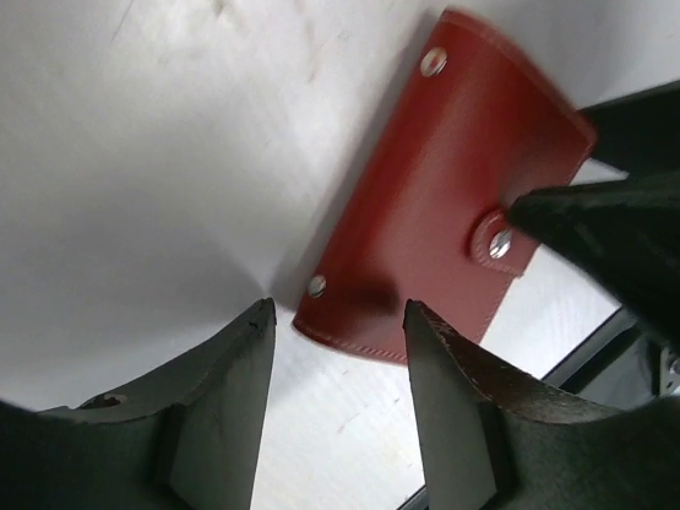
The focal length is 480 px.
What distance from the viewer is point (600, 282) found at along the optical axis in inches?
5.88

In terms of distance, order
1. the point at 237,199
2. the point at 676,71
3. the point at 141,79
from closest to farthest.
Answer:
1. the point at 141,79
2. the point at 237,199
3. the point at 676,71

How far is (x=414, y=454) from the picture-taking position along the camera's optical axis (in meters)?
0.229

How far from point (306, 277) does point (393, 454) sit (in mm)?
112

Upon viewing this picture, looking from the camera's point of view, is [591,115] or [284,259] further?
[591,115]

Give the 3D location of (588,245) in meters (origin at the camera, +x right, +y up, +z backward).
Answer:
(0.075, 0.003, -0.143)

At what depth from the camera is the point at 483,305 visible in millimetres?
177

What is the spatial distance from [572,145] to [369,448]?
146 mm

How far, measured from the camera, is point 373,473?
0.218 metres

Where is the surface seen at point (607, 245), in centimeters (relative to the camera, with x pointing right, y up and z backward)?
(7.8, 0.3, -13.9)

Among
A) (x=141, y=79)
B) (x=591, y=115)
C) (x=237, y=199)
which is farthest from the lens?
(x=591, y=115)

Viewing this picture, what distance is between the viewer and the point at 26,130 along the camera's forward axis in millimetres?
102

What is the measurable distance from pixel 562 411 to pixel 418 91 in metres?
0.100

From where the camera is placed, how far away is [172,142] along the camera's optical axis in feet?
0.386

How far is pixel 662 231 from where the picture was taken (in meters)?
0.125

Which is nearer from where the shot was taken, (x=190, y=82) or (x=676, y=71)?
(x=190, y=82)

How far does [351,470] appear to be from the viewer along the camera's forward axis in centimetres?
20.8

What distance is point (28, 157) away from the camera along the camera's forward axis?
0.341 feet

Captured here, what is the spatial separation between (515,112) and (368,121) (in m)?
0.045

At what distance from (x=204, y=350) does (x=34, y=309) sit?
4.9cm

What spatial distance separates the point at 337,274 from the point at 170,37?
0.255ft

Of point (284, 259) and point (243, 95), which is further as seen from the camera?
point (284, 259)

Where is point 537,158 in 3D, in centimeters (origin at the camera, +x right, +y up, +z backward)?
(6.5, 3.2, -15.7)
